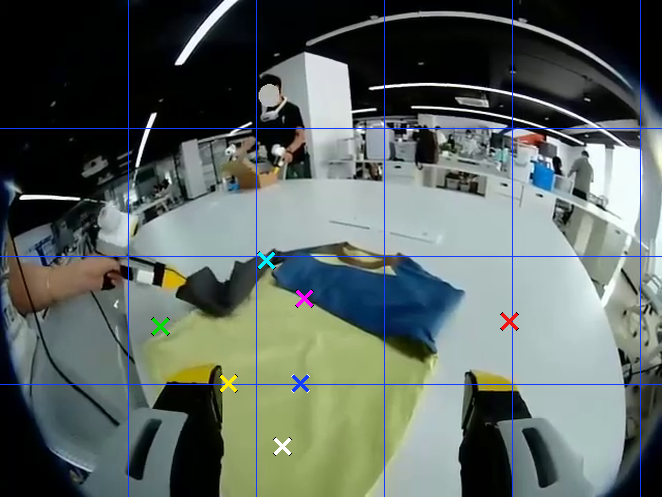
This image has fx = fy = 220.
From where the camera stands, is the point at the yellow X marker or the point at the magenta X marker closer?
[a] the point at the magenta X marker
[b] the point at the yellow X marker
[b] the point at the yellow X marker
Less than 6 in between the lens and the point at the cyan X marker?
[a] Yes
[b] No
[b] No
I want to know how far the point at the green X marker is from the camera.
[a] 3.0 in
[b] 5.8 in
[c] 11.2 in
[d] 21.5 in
[c] 11.2 in
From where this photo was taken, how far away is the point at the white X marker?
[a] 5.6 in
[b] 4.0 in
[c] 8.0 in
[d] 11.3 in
[a] 5.6 in
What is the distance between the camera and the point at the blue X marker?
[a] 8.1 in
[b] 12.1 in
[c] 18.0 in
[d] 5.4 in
[a] 8.1 in
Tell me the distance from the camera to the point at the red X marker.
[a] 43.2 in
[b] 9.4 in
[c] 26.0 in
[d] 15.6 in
[b] 9.4 in
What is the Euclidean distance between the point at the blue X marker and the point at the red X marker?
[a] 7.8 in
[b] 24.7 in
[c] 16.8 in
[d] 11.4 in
[d] 11.4 in
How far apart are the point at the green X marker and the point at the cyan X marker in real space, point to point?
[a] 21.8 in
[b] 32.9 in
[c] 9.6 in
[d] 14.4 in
[c] 9.6 in
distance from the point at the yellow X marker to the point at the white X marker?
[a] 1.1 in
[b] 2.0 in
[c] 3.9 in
[c] 3.9 in
